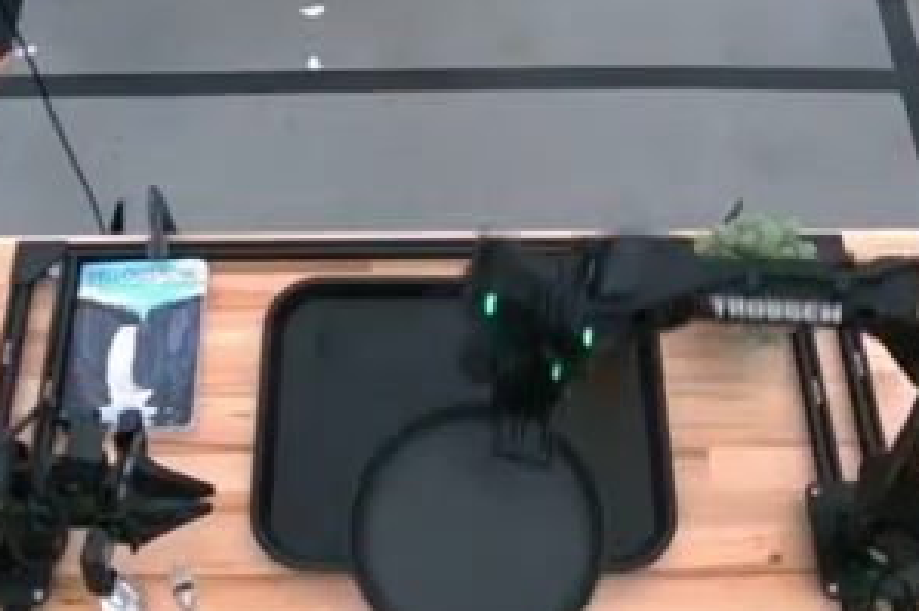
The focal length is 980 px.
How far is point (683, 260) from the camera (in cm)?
73.4
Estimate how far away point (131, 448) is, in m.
0.928
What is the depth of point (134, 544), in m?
0.862
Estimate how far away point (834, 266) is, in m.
0.696
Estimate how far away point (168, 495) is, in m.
0.908
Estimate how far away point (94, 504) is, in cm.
85.0
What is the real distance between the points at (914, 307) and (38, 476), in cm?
71.4
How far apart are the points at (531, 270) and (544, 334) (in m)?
0.075
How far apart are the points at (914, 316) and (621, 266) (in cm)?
20.3
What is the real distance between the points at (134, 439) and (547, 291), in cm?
42.2
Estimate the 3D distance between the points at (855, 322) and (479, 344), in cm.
30.4
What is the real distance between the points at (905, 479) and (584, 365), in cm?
30.4
